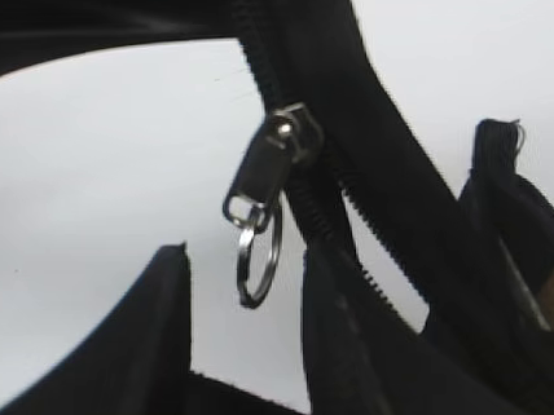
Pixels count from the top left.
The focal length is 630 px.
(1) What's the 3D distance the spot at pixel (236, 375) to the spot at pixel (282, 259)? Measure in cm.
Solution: 6.7 cm
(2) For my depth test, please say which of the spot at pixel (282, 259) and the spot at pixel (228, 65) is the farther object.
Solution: the spot at pixel (228, 65)
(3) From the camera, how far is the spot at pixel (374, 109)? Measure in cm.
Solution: 11.3 cm
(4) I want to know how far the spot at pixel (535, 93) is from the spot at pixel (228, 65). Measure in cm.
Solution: 20.3 cm
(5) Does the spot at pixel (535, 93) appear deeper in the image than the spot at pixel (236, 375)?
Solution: yes
